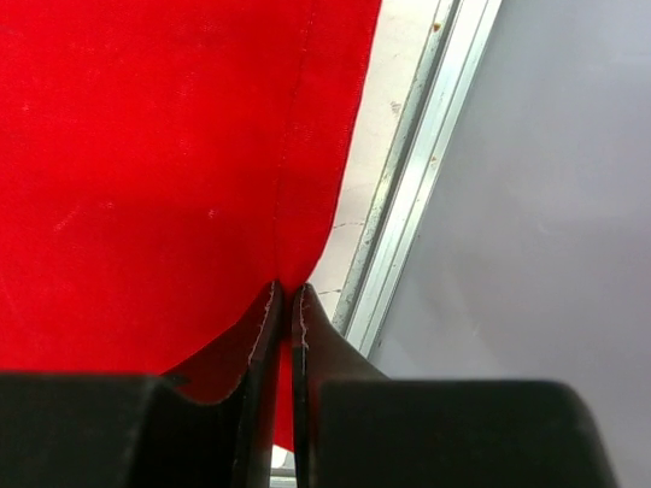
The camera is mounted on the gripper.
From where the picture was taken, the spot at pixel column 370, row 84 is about 0.169 metres away.
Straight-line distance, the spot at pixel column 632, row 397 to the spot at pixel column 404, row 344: 0.114 metres.
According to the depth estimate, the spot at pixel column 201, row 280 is 0.175 metres from the camera.
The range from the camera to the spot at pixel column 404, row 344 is 0.235 metres.
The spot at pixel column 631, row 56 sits 0.142 metres from the camera.
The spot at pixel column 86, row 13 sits 0.140 metres from the camera.
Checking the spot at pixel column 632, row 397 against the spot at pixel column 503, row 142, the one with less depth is the spot at pixel column 632, row 397.
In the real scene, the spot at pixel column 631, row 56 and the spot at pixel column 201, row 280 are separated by 0.158 metres, point to point.
